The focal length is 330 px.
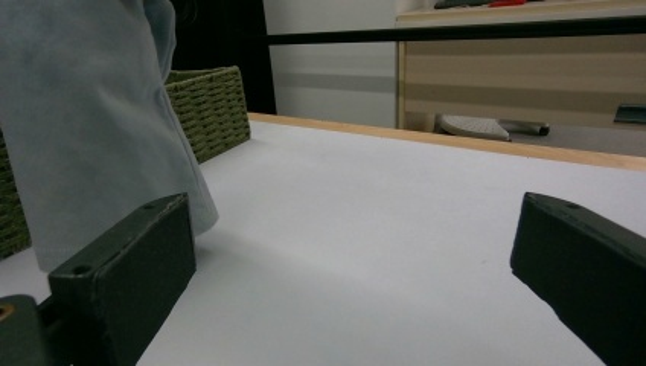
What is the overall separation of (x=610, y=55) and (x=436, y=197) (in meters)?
1.195

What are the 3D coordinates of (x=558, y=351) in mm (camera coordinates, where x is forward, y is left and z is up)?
(191, -137, -98)

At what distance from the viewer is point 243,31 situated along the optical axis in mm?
1510

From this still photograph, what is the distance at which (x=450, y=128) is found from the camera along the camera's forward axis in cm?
198.5

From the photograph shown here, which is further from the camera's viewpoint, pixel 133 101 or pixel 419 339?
pixel 133 101

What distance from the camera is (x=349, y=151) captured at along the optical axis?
0.479 m

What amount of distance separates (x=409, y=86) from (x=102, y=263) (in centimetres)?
160.8

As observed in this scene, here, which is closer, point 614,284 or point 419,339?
point 614,284

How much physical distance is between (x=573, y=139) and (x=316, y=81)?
4.607 feet

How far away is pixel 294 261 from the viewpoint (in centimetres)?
28.5

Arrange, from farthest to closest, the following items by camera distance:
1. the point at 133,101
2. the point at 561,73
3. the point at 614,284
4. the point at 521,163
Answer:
1. the point at 561,73
2. the point at 521,163
3. the point at 133,101
4. the point at 614,284

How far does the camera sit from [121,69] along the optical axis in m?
0.230

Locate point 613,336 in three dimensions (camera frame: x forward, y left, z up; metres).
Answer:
(0.067, -0.059, -0.031)

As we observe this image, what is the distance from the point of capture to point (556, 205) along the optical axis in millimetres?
82

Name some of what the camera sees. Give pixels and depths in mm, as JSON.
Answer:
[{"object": "basket", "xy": [214, 107], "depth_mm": 494}, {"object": "hanging cloth", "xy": [93, 124], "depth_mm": 223}]

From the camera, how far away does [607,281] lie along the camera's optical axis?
0.221 feet

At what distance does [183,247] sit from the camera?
8.5 centimetres

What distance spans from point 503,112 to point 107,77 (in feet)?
4.785
